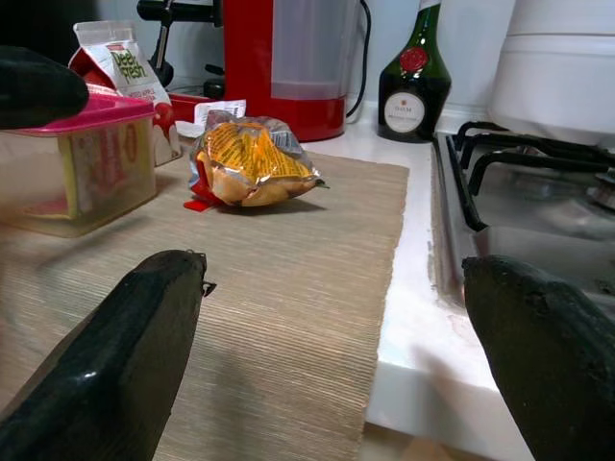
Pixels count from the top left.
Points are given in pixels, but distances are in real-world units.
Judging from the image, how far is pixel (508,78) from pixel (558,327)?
Pixel (508,78) and pixel (558,327) are 432 millimeters apart.
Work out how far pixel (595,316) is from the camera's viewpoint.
The camera sees pixel (595,316) at a depth of 66 millimeters.
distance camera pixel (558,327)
Seen from the camera, pixel (558,327) lies at a depth of 66 millimeters.
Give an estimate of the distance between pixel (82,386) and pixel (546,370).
A straight line from pixel (82,386) to pixel (546,370) would be 75 millimeters long.
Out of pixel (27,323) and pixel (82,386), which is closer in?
Of pixel (27,323) and pixel (82,386), the one in front from the camera's view is pixel (82,386).
